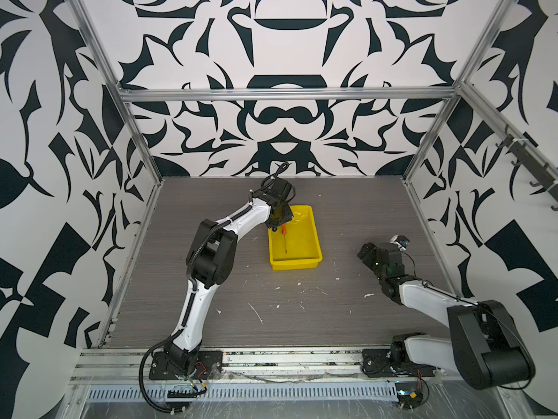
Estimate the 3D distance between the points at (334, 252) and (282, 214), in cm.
27.5
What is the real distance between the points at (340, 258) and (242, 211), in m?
0.49
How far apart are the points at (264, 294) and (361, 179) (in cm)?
72.0
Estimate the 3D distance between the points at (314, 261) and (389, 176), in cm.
64.7
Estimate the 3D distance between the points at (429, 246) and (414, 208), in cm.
20.7
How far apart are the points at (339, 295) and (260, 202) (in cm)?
43.2
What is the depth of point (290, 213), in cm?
92.2
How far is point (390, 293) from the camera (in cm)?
67.1
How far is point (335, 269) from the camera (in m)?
0.95
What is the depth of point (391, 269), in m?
0.71
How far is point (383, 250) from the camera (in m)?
0.73
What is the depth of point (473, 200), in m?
0.88
